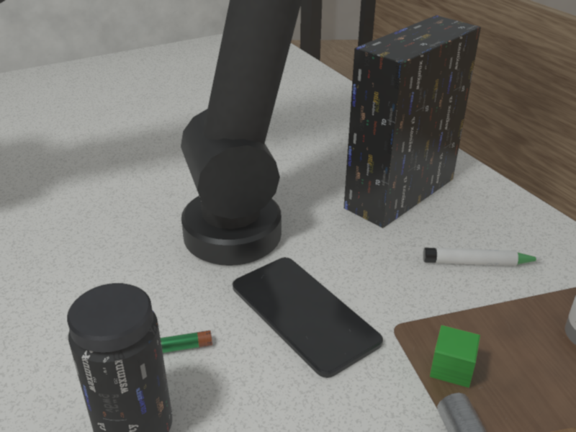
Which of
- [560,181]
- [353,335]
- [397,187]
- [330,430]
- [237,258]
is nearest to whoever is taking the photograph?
[330,430]

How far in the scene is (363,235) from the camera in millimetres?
732

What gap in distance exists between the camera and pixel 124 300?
0.448 meters

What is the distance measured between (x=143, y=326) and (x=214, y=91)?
0.890 feet

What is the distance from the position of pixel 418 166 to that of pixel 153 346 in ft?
1.358

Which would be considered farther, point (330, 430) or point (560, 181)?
point (560, 181)

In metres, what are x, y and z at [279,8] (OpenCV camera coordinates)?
(-0.007, -0.184, 0.562)

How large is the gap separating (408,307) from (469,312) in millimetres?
59

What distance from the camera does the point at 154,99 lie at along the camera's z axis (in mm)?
1029

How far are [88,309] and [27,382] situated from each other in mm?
165

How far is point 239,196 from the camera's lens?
0.644 m

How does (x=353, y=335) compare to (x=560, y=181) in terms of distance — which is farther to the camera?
(x=560, y=181)

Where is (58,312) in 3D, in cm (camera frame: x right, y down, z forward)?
(-22.6, 9.5, 62.6)

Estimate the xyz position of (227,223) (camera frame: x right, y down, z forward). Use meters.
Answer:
(-0.064, 0.008, 0.678)

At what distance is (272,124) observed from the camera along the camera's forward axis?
95.8cm

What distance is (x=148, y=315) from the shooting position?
1.437 ft

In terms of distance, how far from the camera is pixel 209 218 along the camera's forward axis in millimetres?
683

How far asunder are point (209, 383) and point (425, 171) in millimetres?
372

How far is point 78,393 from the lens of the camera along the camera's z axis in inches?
21.43

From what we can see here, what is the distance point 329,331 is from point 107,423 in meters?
0.219

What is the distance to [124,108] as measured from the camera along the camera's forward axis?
100.2 centimetres

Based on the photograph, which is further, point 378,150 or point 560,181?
point 560,181

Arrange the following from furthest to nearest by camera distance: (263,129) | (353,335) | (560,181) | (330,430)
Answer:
(560,181) > (263,129) > (353,335) > (330,430)
